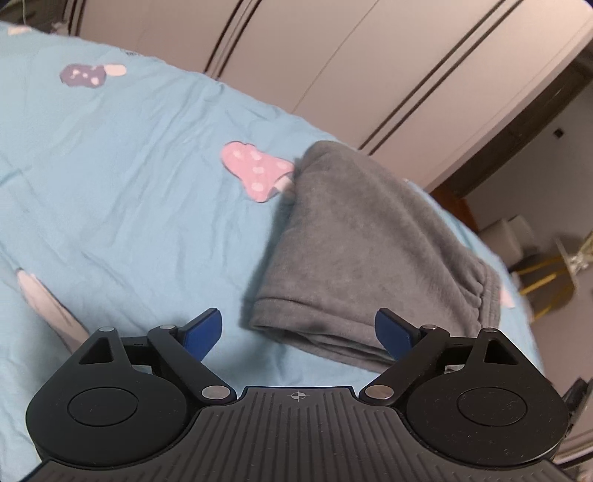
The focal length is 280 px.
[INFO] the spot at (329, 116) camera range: 111.9 centimetres
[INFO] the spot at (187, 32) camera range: 77.8 centimetres
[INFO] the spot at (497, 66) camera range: 75.0 centimetres
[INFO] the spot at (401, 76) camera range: 91.6 centimetres
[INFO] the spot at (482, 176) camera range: 201.9 centimetres
